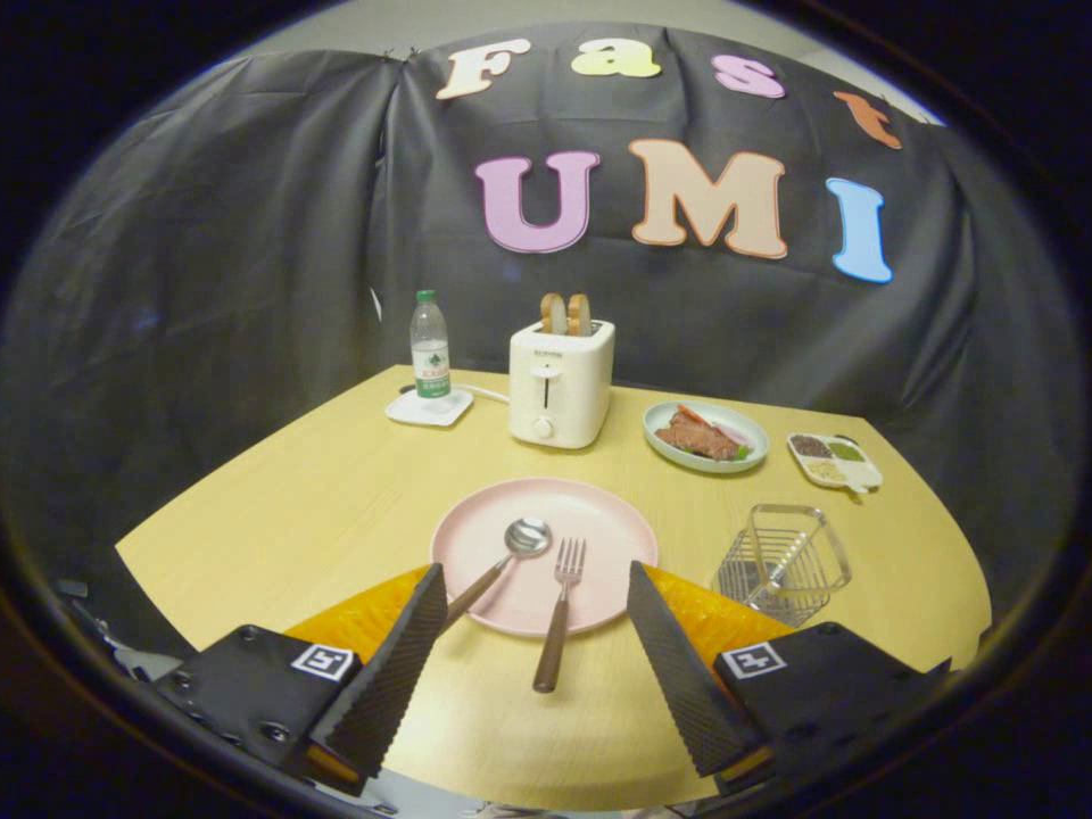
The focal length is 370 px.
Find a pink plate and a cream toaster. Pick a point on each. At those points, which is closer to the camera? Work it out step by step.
Pink plate: pixel (587, 515), depth: about 38.5 cm
Cream toaster: pixel (562, 365), depth: about 45.9 cm
Compare the depths: 38.5 < 45.9
Closer: pink plate
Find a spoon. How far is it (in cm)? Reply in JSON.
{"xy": [526, 536], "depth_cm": 34.9}
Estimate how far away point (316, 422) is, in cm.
58.4
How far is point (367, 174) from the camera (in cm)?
68.9
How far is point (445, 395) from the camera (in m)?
0.615
